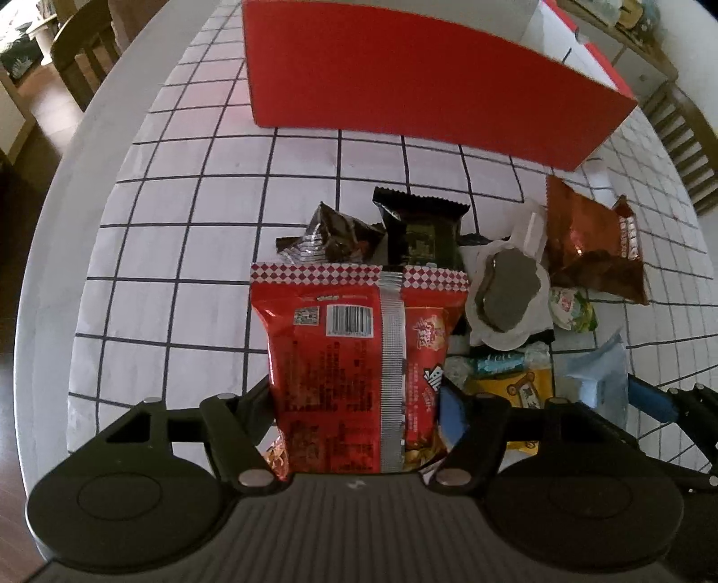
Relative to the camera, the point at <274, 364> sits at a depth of 12 cm.
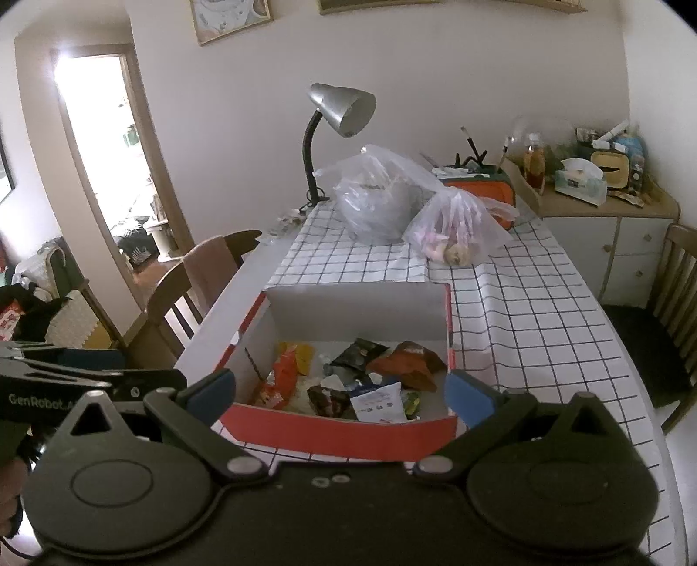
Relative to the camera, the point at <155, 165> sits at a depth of 223 cm.
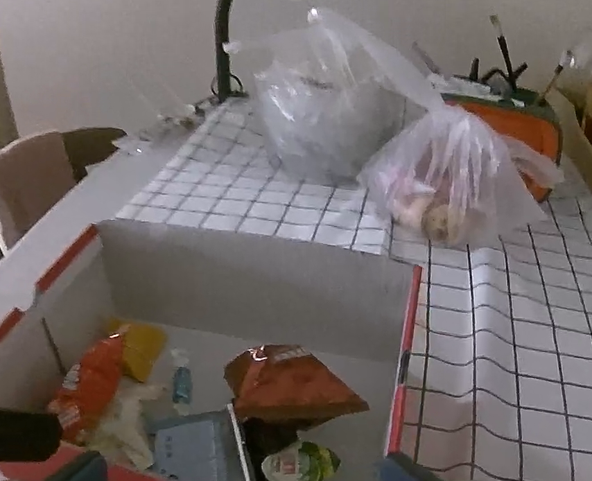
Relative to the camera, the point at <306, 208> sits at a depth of 66 cm.
